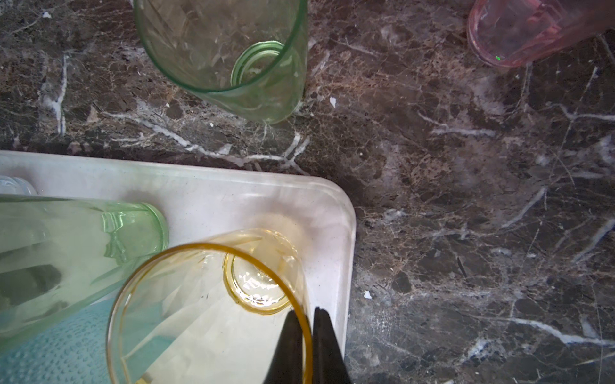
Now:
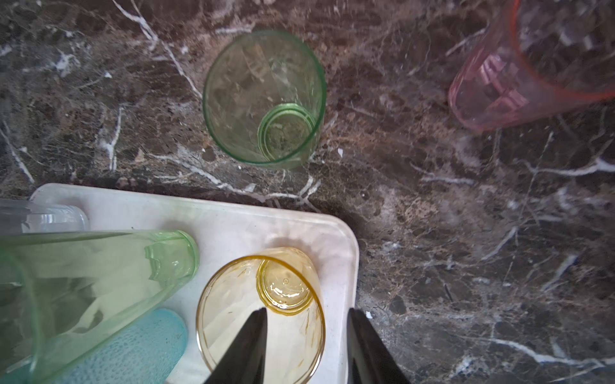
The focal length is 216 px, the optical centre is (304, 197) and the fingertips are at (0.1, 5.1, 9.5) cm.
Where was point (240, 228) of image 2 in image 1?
[215, 198]
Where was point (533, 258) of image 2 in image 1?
[564, 223]
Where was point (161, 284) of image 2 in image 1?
[118, 262]
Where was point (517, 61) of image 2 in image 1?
out of view
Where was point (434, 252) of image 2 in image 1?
[445, 219]
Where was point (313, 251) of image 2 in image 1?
[302, 223]
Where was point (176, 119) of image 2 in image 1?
[133, 67]
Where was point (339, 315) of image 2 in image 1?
[333, 295]
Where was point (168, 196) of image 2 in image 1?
[127, 161]
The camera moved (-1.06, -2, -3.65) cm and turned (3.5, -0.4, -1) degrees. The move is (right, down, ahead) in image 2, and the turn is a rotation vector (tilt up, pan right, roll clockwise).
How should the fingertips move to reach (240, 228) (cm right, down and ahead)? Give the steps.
Same point in image 1: (215, 198)
Lens distortion: small
Corrected for the turn = (215, 198) rotated by (-3.5, 0.4, 1) degrees = (216, 210)
Disparity in x = 216 - 240 = -24 px
Pixels from centre = 216 - 304 = -88 px
Depth = (focal length * move right - pixels from centre * move ahead) / disparity = (216 * (-1.06) - (-88) * (-3.65)) / (-24) = (-228.96 - 321.2) / (-24) = -550.16 / (-24) = 22.9 cm
Right of the camera ~ -6.8 cm
Down from the camera ~ 3.1 cm
From the fingertips = (right, down, depth) - fingertips = (-6.8, 3.1, 22.9) - (0.1, 5.1, 9.5) = (-6.9, -2.0, 13.4) cm
If I closed now, would that point be between the fingertips? no
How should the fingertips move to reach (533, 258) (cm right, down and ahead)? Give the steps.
Same point in image 1: (564, 223)
Lens distortion: small
Corrected for the turn = (564, 223) rotated by (-3.5, 0.4, 1) degrees = (570, 241)
Disparity in x = 570 - 533 = 37 px
Pixels from centre = 570 - 304 = 266 px
Depth = (focal length * move right - pixels from centre * move ahead) / disparity = (216 * (-1.06) - 266 * (-3.65)) / 37 = (-228.96 - (-970.9)) / 37 = 741.94 / 37 = 20.1 cm
Right of the camera ~ 21.4 cm
Down from the camera ~ 5.3 cm
From the fingertips = (right, down, depth) - fingertips = (21.4, 5.3, 20.1) - (0.1, 5.1, 9.5) = (21.3, 0.2, 10.6) cm
If I closed now, would that point be between the fingertips? no
